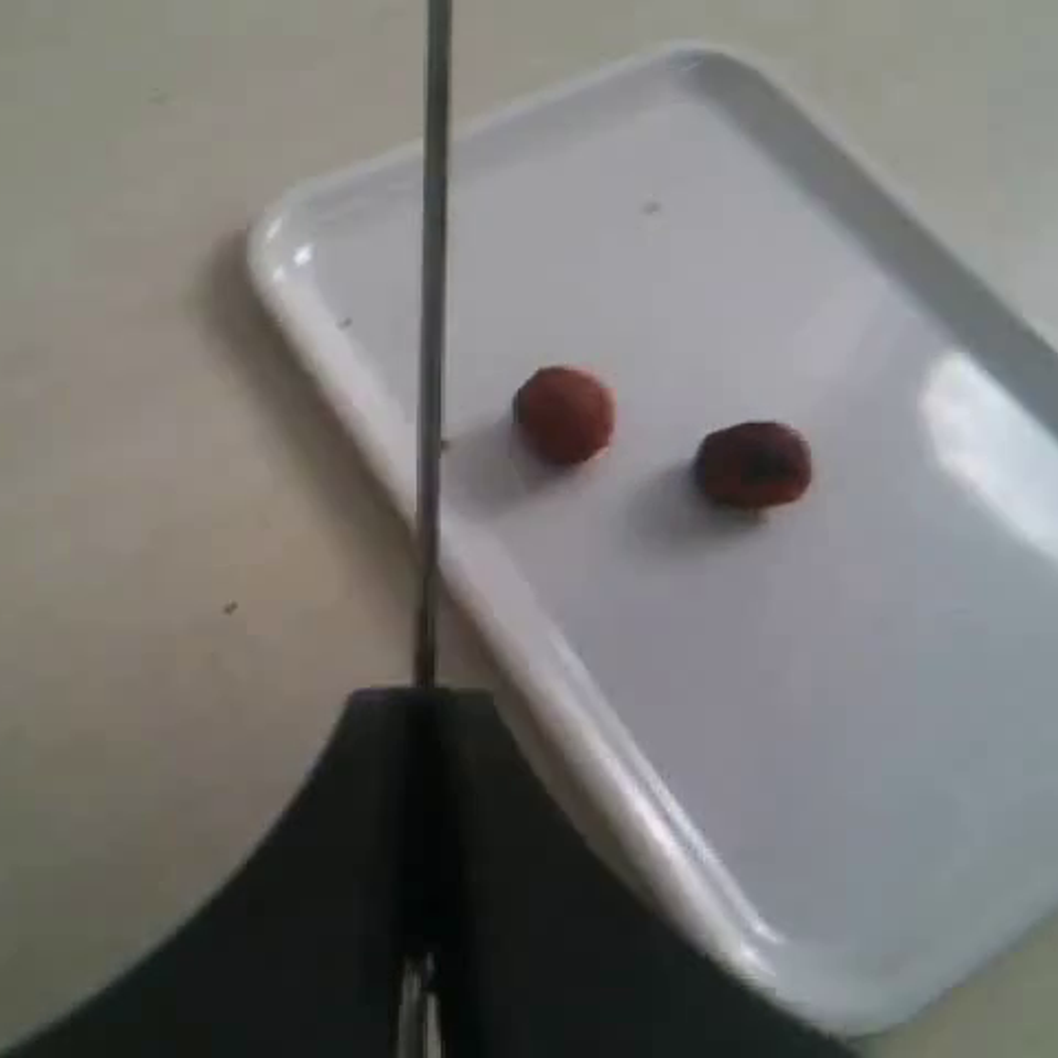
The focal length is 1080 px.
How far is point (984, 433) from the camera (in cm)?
30.8
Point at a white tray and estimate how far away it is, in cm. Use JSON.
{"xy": [843, 717], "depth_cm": 26.5}
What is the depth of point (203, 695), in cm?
25.9
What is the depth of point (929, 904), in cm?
24.5
